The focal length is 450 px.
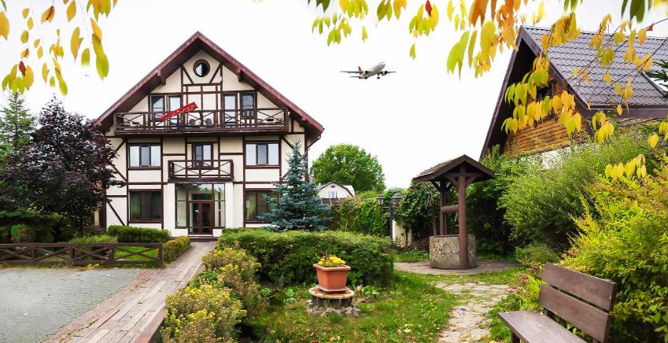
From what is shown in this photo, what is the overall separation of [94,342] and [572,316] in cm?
570

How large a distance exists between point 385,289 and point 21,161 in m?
15.0

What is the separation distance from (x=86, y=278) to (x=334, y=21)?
1091 centimetres

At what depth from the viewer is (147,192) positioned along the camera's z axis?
2248 centimetres

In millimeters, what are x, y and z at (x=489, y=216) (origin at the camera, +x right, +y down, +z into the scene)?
(5377, 1573, 15868)

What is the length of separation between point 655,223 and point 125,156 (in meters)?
22.9

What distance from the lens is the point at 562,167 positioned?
10.6 meters

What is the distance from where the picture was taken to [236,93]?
22435 mm

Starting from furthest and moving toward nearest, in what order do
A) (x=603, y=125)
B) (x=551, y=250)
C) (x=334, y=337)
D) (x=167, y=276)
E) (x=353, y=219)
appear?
1. (x=353, y=219)
2. (x=167, y=276)
3. (x=551, y=250)
4. (x=334, y=337)
5. (x=603, y=125)

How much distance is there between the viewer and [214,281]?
21.9 feet

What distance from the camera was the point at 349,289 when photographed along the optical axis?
359 inches

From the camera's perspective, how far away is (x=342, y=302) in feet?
27.2

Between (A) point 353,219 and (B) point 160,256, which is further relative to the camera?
(A) point 353,219

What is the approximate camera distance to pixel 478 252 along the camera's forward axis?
15983mm

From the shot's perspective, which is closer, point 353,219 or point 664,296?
point 664,296

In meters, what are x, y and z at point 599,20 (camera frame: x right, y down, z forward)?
(2.30, -1.31, 3.99)

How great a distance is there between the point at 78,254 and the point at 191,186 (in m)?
8.75

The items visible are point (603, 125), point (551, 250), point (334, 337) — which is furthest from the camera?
point (551, 250)

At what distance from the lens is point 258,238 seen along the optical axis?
11381 mm

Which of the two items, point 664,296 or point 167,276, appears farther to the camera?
point 167,276

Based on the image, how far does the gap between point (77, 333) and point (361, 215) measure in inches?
586

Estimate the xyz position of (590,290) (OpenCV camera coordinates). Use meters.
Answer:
(2.28, 1.06, 4.09)

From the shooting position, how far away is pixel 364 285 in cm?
1035
